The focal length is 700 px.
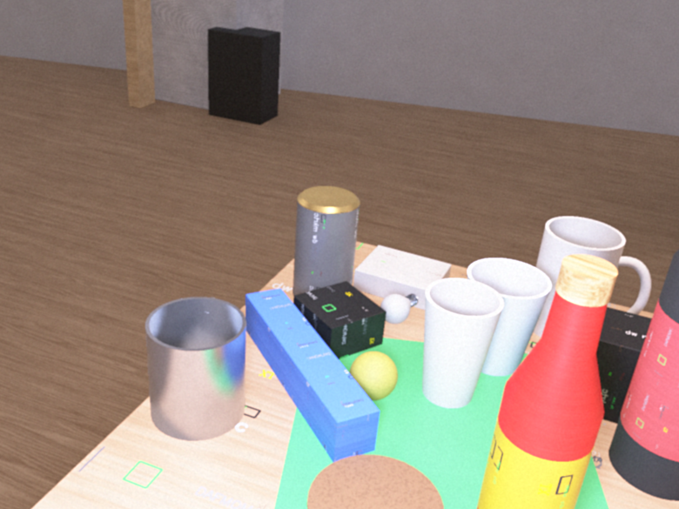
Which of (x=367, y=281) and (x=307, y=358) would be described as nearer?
(x=307, y=358)

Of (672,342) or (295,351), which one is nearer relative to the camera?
(672,342)

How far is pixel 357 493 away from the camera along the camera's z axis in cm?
52.7

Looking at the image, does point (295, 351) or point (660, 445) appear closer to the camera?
point (660, 445)

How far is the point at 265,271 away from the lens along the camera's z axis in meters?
2.11

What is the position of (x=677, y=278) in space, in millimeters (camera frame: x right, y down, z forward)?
(240, 17, 497)

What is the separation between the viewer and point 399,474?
548 mm

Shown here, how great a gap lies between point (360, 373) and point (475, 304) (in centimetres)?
12.3

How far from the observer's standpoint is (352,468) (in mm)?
550

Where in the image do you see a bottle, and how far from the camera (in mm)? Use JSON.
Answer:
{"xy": [552, 404], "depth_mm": 404}

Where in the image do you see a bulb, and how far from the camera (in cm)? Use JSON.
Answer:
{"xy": [398, 307], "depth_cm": 73.1}

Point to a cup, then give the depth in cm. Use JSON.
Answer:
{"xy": [457, 338], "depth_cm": 58.8}

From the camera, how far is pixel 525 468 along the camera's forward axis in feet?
1.39

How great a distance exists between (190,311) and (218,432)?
105mm

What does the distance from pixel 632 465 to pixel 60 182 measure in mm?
2447

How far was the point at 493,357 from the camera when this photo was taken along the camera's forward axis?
26.29 inches

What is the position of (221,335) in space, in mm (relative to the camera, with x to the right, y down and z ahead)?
(-103, 71, 610)

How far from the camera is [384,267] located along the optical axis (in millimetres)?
806

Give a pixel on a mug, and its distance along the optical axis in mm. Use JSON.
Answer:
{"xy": [196, 377], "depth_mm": 541}

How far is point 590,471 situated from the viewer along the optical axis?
57.3cm

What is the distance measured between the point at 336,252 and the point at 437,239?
1712 millimetres
